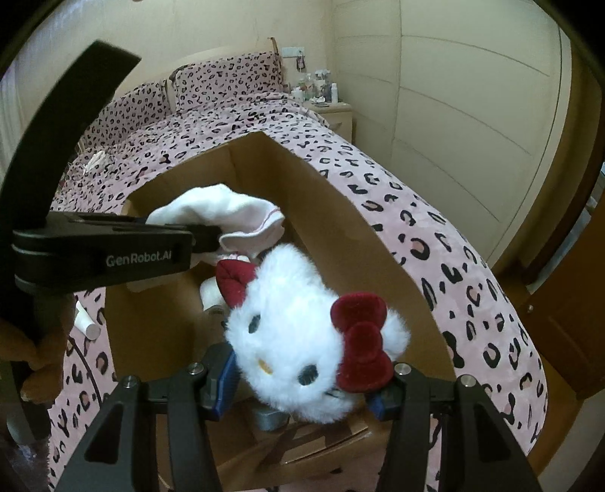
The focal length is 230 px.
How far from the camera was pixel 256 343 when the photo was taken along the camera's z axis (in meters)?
0.082

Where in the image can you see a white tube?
[87, 322]

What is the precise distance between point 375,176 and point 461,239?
0.217 metres

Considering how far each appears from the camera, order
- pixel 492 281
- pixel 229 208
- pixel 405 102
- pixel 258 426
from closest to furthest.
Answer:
pixel 229 208
pixel 258 426
pixel 492 281
pixel 405 102

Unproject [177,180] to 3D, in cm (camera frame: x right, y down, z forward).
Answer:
(-10.8, -7.2, 18.0)

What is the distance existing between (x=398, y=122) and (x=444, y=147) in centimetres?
33.9

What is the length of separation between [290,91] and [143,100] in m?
1.068

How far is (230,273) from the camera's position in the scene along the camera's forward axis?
13.1 centimetres

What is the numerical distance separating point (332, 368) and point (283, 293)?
3.3 cm

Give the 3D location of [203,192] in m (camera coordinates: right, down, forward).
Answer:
(-0.064, -0.046, 0.144)

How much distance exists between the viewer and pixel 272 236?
0.156 metres

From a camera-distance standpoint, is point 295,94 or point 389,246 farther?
point 295,94

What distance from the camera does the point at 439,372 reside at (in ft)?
0.290

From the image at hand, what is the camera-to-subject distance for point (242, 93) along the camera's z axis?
1.186m

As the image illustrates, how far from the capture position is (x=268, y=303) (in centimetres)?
8.6

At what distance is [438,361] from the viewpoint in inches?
3.53

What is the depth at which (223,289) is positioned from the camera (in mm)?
130

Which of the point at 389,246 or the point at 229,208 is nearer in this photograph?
the point at 229,208
